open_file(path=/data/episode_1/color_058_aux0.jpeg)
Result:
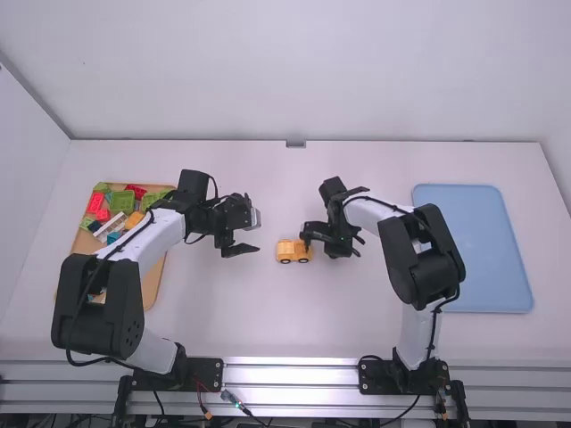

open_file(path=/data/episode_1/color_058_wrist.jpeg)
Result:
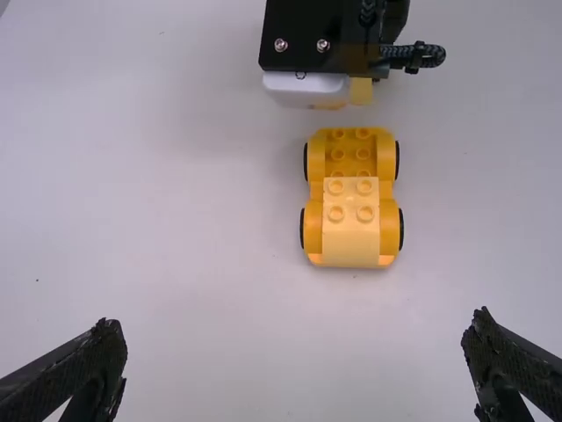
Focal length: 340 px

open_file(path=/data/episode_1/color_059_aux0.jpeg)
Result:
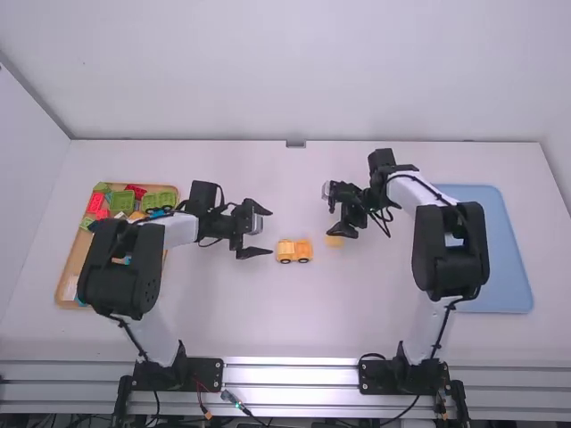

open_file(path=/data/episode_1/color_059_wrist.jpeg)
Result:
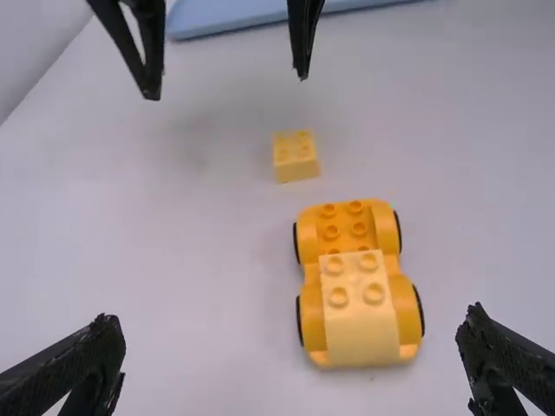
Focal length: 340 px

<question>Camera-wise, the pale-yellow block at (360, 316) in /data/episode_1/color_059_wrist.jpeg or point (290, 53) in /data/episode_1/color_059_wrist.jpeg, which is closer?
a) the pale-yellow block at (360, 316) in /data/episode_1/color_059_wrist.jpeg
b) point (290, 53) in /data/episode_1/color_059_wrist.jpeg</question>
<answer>a</answer>
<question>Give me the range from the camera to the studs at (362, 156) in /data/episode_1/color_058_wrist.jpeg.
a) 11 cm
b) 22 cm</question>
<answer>b</answer>
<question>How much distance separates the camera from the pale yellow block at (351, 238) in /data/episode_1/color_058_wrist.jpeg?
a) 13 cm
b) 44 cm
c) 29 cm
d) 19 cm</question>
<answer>d</answer>
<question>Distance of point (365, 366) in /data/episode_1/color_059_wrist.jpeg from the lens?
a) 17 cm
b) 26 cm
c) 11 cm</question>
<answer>a</answer>
